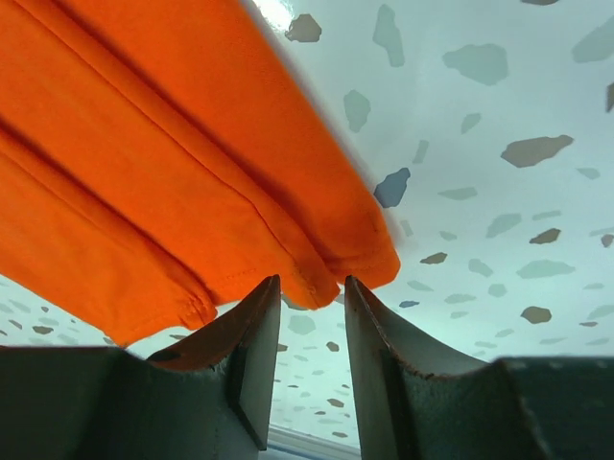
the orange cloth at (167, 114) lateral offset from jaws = left by 5.1cm
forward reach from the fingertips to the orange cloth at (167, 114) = 3.6cm
